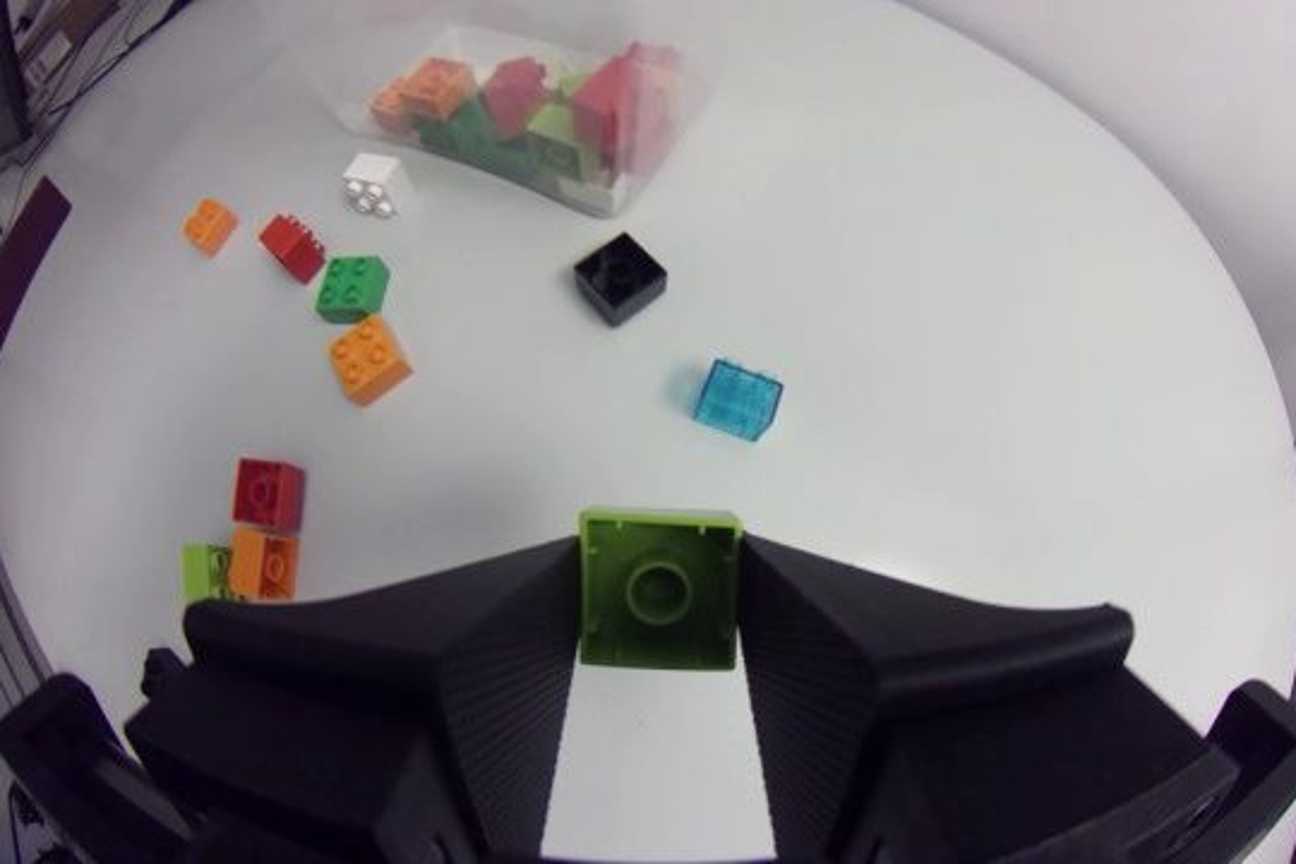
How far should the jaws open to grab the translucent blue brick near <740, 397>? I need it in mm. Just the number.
31
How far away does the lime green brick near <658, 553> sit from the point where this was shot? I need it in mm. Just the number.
98
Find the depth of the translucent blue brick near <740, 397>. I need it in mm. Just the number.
224
